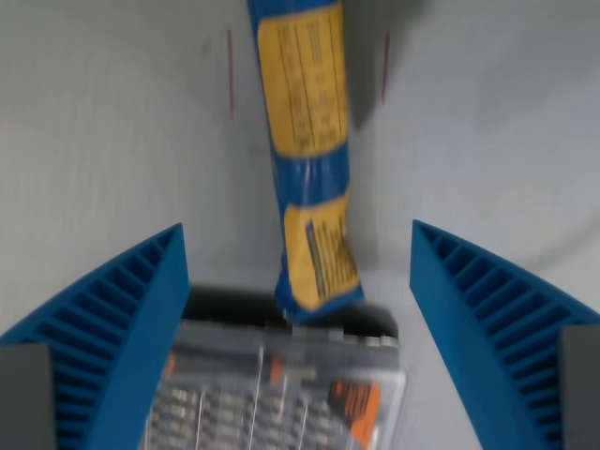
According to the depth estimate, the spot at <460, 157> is 255 millimetres from the camera.
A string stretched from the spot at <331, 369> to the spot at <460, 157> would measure 117 millimetres.
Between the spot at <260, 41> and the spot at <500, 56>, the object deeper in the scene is the spot at <500, 56>.
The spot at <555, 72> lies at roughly 241 millimetres from the camera.
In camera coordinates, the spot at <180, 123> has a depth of 244 millimetres.
